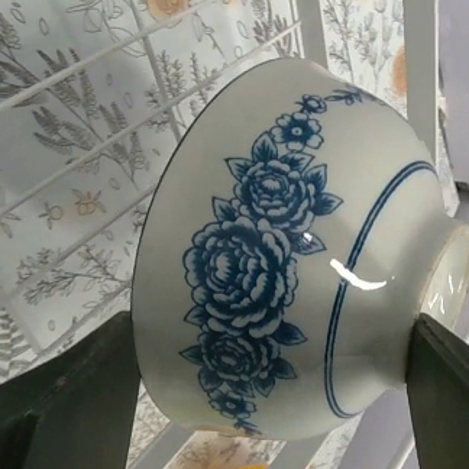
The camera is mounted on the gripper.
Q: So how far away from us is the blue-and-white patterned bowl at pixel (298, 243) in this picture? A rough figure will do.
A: Around 12 cm.
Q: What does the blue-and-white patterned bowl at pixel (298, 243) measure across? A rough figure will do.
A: 7 cm, roughly.
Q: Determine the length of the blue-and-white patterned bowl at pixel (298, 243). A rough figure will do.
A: 9 cm end to end.
